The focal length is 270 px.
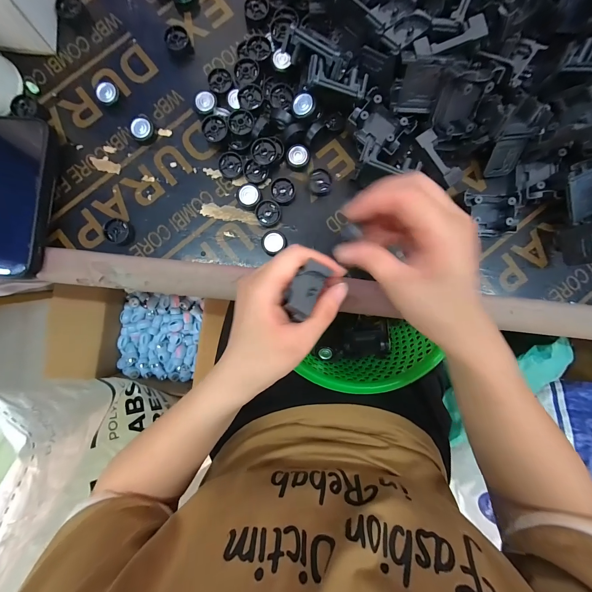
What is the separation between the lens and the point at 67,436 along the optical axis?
420mm

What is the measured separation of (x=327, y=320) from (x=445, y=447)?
0.328 metres

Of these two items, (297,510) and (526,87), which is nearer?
(297,510)

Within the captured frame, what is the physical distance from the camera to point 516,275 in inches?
10.84

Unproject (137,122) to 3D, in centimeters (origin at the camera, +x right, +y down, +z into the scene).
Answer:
(-15.2, -16.7, 26.3)

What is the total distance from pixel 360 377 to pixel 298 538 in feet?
0.598

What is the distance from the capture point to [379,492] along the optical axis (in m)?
0.229

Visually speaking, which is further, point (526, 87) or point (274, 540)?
point (526, 87)

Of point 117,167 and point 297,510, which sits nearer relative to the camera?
point 297,510

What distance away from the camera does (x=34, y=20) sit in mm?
244

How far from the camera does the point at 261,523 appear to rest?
0.650ft

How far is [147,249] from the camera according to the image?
0.270 metres

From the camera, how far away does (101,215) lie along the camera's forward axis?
269 mm

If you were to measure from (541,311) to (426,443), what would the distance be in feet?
0.630

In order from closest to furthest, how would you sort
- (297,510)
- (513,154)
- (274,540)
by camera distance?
(274,540)
(297,510)
(513,154)

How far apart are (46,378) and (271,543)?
857 millimetres

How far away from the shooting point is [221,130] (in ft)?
0.846

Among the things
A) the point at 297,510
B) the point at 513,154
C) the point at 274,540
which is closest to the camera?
the point at 274,540

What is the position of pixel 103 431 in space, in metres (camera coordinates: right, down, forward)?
(-0.398, 0.281, 0.565)

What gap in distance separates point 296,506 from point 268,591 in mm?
57

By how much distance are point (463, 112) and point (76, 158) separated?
0.371 m

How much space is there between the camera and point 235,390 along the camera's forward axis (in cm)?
20.8

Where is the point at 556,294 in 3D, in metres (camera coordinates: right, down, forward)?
(0.262, -0.002, 0.276)
